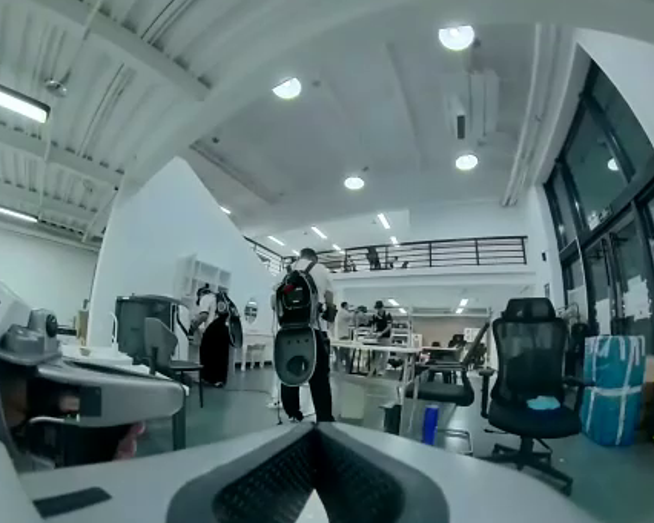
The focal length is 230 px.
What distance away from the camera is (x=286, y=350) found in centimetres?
147.4

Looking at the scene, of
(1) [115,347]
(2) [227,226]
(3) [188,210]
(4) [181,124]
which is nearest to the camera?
(1) [115,347]

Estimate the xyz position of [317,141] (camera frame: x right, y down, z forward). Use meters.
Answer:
(-0.233, -2.995, 5.608)

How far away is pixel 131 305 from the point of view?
1.77 meters

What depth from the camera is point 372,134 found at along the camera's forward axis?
5.24 m

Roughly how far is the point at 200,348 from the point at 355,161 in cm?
567.3

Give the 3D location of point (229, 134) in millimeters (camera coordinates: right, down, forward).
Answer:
(-2396, -3288, 5389)

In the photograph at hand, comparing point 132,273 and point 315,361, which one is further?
point 132,273

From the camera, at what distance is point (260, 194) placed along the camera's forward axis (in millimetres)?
7565

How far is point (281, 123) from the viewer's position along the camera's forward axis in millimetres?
5141

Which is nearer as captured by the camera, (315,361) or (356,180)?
(315,361)

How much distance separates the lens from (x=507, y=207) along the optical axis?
5348mm

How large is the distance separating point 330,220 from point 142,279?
5783 millimetres

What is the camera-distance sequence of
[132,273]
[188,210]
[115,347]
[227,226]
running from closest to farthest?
[115,347]
[132,273]
[188,210]
[227,226]

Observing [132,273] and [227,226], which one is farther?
[227,226]

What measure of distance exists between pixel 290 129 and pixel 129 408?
6170 millimetres

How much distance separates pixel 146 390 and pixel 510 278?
6.39m

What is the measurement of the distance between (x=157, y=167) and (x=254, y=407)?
2.64 meters

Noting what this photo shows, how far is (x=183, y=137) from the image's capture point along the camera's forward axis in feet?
5.54

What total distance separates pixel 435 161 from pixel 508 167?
6.114 ft

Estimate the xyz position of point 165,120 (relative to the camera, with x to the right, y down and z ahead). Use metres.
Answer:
(-1.352, -1.269, 1.644)

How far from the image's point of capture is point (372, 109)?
182.97 inches

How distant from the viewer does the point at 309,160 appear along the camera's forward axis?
6197 mm
